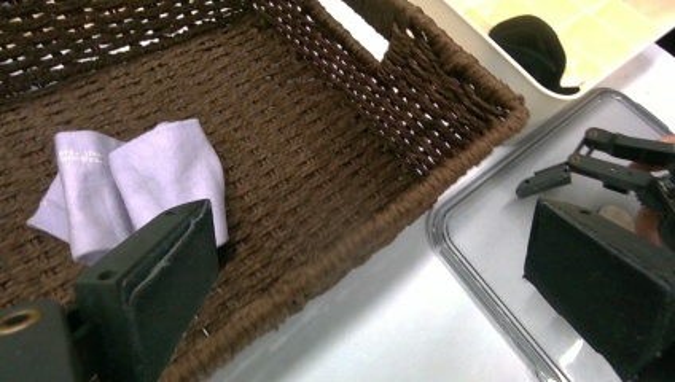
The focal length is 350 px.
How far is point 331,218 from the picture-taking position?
9.93 inches

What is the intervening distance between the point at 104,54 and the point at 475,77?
285 mm

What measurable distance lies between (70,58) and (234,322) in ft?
0.891

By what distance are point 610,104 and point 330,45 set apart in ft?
1.016

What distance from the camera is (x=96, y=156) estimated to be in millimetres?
213

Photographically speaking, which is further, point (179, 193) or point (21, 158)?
point (21, 158)

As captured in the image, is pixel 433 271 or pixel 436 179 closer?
pixel 436 179

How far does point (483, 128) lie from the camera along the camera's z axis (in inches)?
7.55

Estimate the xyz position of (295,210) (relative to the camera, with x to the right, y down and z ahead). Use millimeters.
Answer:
(-31, 14, 253)

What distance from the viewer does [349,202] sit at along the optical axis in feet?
0.853

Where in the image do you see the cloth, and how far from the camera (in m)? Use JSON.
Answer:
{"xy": [136, 182], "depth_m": 0.204}

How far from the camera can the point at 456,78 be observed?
191mm

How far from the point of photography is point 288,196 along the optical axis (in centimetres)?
25.6

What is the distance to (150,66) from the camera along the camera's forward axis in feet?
0.934

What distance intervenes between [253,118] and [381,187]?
11.7 centimetres

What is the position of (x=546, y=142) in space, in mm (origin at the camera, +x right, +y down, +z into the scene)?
(198, -46, 325)

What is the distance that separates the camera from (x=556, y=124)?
335 mm

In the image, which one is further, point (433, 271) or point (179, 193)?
point (433, 271)
